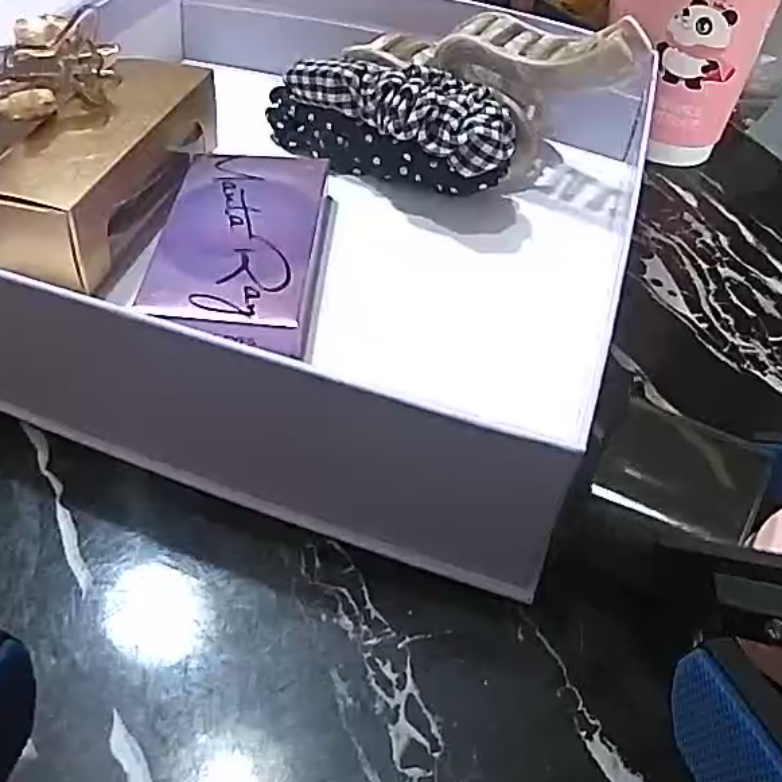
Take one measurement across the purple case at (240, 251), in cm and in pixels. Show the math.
Actual span ≈ 5.3 cm
Opposite edges: (156, 241), (319, 261)
Span in the image = √((319 − 156)² + (261 − 241)²) = 164 px
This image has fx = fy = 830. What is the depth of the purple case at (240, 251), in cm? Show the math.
Distance = focal length × actual span ÷ span in the image = 830 × 5.3 ÷ 164 = 26.8 cm
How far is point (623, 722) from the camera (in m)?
0.181
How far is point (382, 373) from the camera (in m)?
0.246
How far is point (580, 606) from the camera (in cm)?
20.1
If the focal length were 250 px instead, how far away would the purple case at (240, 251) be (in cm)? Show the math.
Distance = focal length × actual span ÷ span in the image = 250 × 5.3 ÷ 164 = 8.1 cm
